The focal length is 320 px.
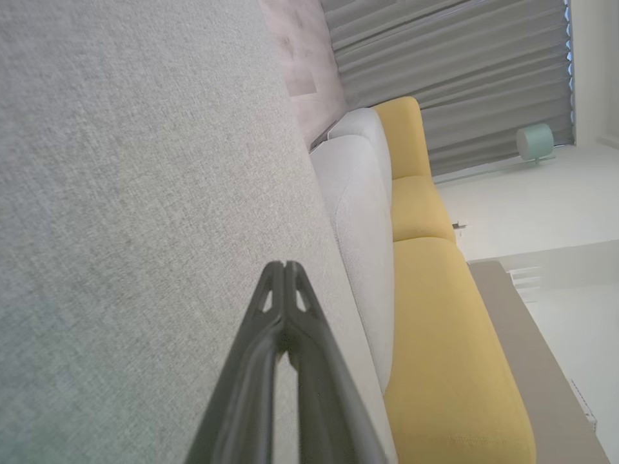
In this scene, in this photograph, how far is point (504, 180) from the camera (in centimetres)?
295.2

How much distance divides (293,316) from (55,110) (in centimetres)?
12.0

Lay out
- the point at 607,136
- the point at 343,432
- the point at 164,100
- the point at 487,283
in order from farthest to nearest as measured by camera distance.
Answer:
the point at 607,136, the point at 487,283, the point at 164,100, the point at 343,432

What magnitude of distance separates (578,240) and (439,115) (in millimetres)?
2015

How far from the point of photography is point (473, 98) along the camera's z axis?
129.45 inches

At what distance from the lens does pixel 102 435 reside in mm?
107

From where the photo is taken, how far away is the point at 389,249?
126.0 cm

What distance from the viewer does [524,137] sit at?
3006 millimetres

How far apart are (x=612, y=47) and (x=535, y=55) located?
62.3 centimetres

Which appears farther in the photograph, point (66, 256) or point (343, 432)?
point (66, 256)

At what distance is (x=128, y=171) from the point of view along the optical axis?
0.136 meters

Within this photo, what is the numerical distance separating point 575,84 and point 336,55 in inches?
89.07

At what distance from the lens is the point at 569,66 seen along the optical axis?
3043 mm

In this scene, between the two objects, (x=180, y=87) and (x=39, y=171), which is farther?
(x=180, y=87)

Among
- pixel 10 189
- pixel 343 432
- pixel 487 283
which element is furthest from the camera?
pixel 487 283

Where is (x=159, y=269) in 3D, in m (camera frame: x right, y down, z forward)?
(-0.071, 0.017, 0.142)

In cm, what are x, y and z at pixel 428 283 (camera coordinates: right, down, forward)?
(48.6, 21.2, 132.7)

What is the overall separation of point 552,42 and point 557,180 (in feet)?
4.553

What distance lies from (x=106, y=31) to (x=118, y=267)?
0.366ft

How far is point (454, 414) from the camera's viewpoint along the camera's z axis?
0.785 meters

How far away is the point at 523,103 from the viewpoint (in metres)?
3.226

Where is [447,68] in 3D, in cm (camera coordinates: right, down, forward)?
(134.5, -160.4, 323.2)

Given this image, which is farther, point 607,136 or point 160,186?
point 607,136
